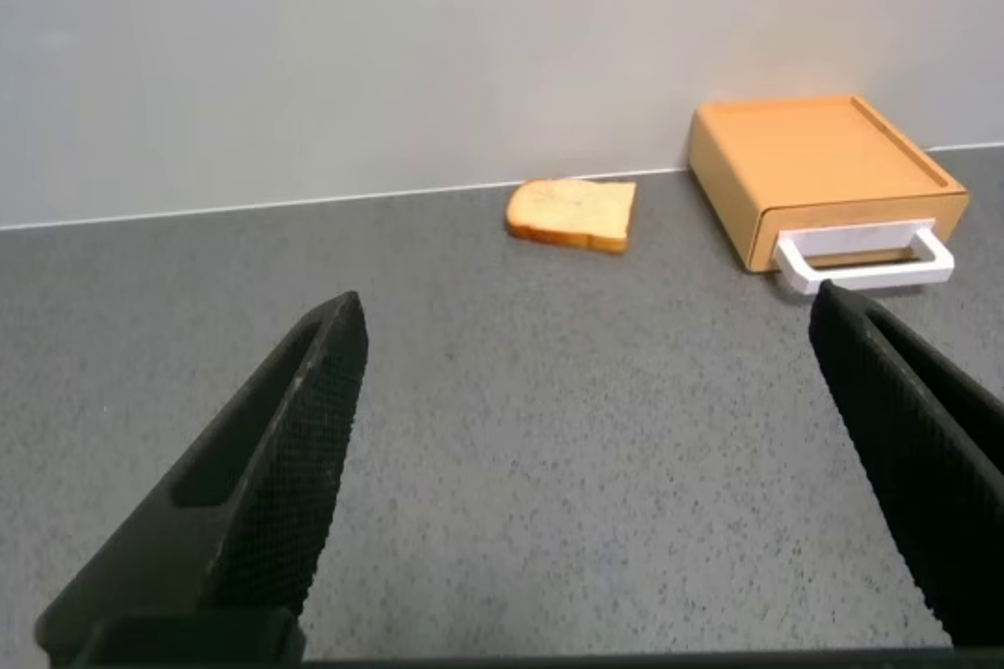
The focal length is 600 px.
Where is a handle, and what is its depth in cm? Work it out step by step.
Pixel: (906, 233)
Edge pixels: (778, 264), (947, 249)
Size in the image = sqrt((947 - 778)**2 + (264 - 249)**2) = 170 px
Real size ~ 11.0 cm
Depth = focal length * real size / size in the image = 600 * 11.0 / 170 = 38.8 cm
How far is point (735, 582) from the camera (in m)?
0.256
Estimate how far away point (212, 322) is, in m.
0.387
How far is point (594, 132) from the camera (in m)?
0.489
